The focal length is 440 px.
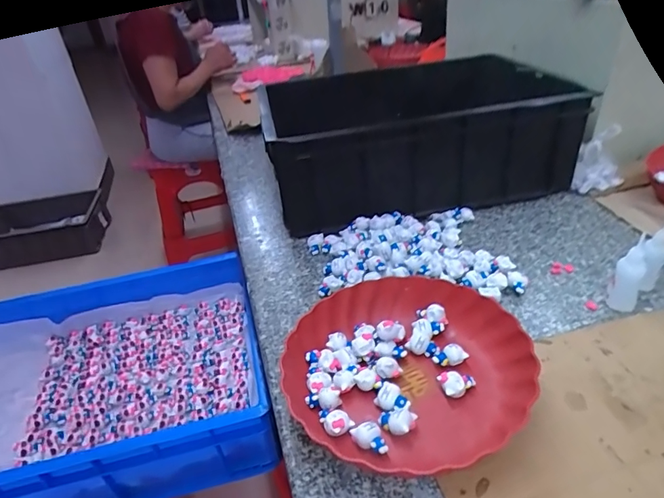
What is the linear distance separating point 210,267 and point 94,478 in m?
0.417

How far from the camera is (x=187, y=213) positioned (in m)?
2.465

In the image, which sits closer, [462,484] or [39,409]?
[462,484]

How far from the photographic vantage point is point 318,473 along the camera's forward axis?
40.3cm

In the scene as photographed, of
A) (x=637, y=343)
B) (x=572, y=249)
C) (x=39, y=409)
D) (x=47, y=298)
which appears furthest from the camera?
(x=47, y=298)

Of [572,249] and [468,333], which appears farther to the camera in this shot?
[572,249]

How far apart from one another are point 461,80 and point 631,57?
0.887 feet

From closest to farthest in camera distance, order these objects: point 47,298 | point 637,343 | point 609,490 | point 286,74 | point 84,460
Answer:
point 609,490, point 637,343, point 84,460, point 47,298, point 286,74

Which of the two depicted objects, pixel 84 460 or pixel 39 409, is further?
pixel 39 409

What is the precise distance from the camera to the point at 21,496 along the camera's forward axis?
57.3cm

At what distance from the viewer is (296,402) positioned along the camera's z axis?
0.425 m

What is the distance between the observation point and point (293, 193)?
74.5 centimetres

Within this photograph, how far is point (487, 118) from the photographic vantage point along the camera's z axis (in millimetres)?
635

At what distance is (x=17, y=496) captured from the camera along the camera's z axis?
0.571 m

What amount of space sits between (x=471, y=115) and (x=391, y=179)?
14.7 centimetres

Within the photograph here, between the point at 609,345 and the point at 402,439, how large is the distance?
0.848 ft

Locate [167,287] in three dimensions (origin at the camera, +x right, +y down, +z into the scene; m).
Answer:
(-0.338, 0.080, 0.908)

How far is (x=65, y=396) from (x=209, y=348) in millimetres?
252

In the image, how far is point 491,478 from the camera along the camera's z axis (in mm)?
379

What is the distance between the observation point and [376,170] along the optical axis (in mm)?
685

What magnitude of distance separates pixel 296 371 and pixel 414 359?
13.2 centimetres

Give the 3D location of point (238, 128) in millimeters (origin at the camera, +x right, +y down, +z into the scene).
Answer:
(-248, -318, 1172)

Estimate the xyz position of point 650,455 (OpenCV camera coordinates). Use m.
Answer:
(0.276, 0.179, 0.384)
